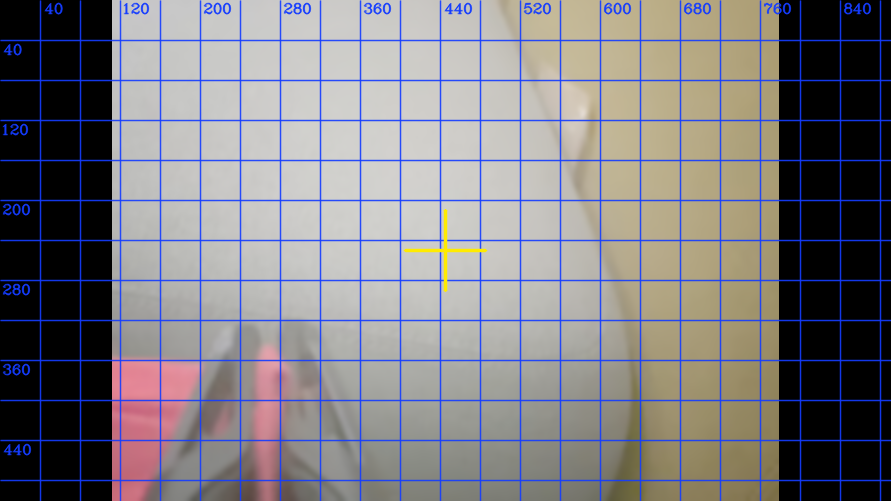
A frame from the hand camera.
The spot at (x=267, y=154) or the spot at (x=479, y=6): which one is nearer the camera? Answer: spot at (x=267, y=154)
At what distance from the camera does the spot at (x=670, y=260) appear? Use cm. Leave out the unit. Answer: 51.7
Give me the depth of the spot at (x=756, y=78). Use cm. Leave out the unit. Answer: 47.0
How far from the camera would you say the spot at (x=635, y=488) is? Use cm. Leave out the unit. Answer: 49.5
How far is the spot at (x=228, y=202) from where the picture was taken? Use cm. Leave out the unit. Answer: 45.2
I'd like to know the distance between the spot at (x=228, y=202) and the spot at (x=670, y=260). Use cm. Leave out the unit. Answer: 29.1
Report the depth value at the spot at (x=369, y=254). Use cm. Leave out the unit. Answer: 45.1
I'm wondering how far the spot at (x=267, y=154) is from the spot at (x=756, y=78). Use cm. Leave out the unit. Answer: 30.1
